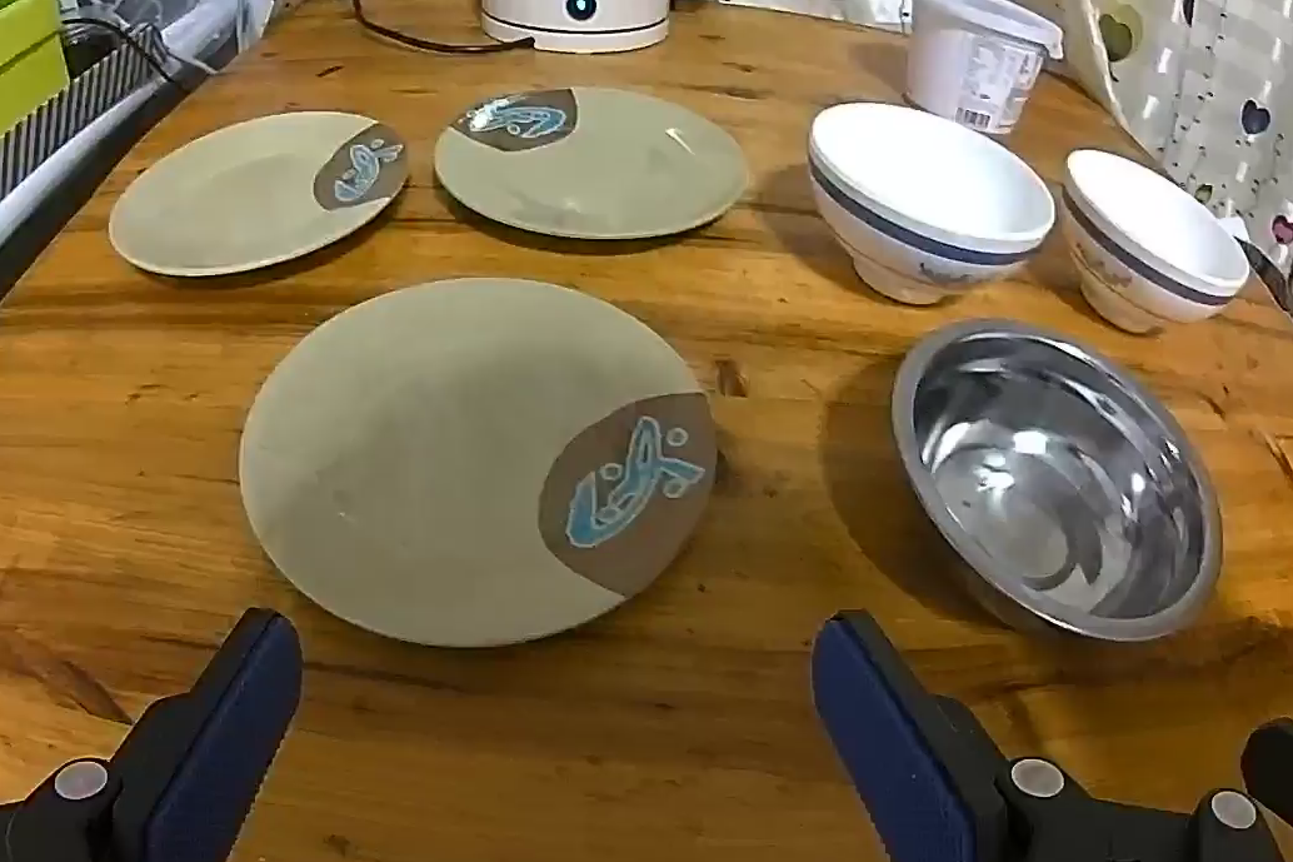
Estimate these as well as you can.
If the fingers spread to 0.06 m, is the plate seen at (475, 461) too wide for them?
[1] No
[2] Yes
[2]

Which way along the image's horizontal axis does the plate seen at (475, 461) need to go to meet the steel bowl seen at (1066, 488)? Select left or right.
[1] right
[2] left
[1]

